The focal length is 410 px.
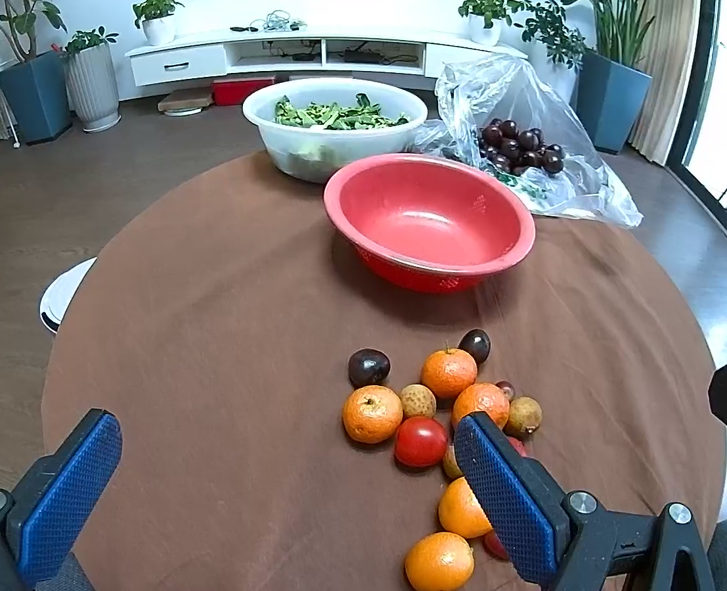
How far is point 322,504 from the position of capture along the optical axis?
220 millimetres

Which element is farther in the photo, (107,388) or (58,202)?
(58,202)

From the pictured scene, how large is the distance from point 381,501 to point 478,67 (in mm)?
493

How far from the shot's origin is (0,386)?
0.693 meters

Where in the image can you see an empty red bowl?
[431,219]

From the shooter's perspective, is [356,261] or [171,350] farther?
[356,261]

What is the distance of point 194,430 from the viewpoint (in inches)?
9.60

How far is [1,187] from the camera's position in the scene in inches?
54.47

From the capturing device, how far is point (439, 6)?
5.891 ft

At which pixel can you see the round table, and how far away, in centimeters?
[234,338], 30.3 centimeters

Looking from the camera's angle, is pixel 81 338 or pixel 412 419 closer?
pixel 412 419

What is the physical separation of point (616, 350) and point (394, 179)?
0.286m

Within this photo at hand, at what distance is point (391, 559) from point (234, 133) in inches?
73.09

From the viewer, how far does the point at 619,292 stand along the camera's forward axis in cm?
38.5

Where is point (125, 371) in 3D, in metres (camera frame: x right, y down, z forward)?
(-0.180, 0.059, 0.268)

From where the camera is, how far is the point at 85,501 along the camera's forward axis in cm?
6.9

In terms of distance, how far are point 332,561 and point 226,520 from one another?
0.067 m

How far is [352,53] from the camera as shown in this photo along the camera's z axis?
6.189 ft

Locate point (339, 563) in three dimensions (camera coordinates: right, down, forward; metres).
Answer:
(-0.007, 0.151, 0.194)

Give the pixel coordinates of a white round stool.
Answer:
(60, 298)
